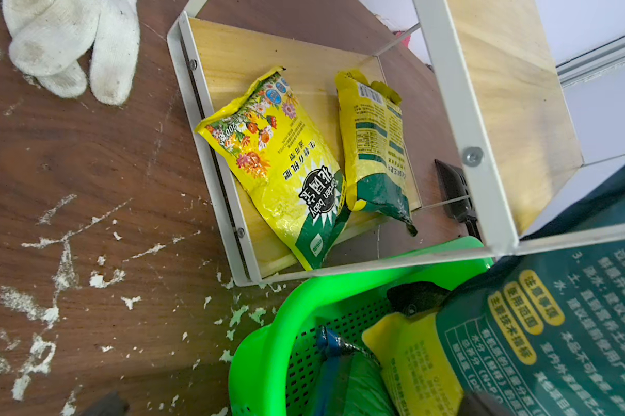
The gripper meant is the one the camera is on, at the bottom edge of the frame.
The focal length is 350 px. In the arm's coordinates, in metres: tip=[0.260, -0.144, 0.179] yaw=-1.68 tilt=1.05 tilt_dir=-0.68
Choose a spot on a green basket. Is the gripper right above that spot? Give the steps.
Green basket: pixel (264, 395)
Going straight down, the gripper lands at: (98, 378)
Error right in the image ≈ 0.049 m
Error up in the image ≈ -0.006 m
Image right, in the arm's axes = (cos(yaw), sin(yaw)) = (cos(-1.68), sin(-1.68)) = (-0.109, -0.994)
Image up, in the arm's axes = (-sin(yaw), cos(yaw)) = (0.994, -0.109)
Move = error right × image right + error up × image up = 0.049 × (-0.109, -0.994) + (-0.006) × (0.994, -0.109) = (-0.011, -0.048) m
Goal = tip + move = (0.260, -0.144) + (-0.011, -0.048) = (0.249, -0.192) m
Distance to move = √((-0.011)² + (-0.048)²) = 0.049 m
Lined up (within 0.02 m)? 0.049 ≥ 0.02, so no
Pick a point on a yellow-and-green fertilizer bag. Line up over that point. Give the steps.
Yellow-and-green fertilizer bag: pixel (271, 144)
Going straight down, the gripper lands at: (98, 378)
Error right in the image ≈ 0.074 m
Error up in the image ≈ 0.150 m
Image right, in the arm's axes = (cos(yaw), sin(yaw)) = (cos(-1.68), sin(-1.68)) = (-0.109, -0.994)
Image up, in the arm's axes = (-sin(yaw), cos(yaw)) = (0.994, -0.109)
Move = error right × image right + error up × image up = 0.074 × (-0.109, -0.994) + 0.150 × (0.994, -0.109) = (0.141, -0.090) m
Goal = tip + move = (0.260, -0.144) + (0.141, -0.090) = (0.401, -0.234) m
Distance to move = √(0.141² + (-0.090)²) = 0.167 m
Lined up to begin with (within 0.02 m)? 0.167 ≥ 0.02, so no
